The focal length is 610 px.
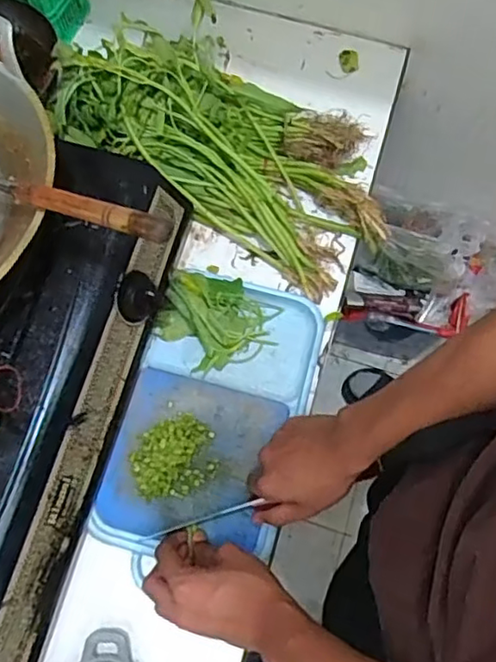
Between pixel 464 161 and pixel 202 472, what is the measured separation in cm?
70.4

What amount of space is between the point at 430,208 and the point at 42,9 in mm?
756

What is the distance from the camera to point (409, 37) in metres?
0.831

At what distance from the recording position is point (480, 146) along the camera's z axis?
0.973 m

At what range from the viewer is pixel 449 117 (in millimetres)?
942

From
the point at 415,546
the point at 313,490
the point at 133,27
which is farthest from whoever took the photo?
the point at 133,27

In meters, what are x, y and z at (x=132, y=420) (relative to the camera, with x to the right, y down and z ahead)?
(-0.121, 0.091, 0.661)

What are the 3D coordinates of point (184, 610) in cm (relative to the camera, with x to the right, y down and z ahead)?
(-5.3, 23.8, 55.3)

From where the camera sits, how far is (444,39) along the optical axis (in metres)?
0.816

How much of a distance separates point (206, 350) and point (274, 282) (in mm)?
120

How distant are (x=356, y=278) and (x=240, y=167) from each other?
1.840ft

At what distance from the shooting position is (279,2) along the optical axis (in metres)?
0.841

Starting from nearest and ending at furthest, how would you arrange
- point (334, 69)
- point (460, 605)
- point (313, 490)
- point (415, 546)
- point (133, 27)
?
1. point (460, 605)
2. point (415, 546)
3. point (313, 490)
4. point (133, 27)
5. point (334, 69)

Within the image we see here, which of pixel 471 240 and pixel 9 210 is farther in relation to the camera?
pixel 471 240

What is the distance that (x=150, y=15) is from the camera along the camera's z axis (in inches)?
36.06

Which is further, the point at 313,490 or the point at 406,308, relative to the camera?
the point at 406,308

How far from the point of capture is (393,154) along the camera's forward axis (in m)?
1.054

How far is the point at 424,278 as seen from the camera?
1.176 meters

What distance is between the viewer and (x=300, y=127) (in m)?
0.758

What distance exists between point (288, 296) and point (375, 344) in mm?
850

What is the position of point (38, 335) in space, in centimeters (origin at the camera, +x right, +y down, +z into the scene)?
(-20.1, 0.3, 60.0)

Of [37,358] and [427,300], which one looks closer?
[37,358]

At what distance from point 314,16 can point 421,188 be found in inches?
15.77
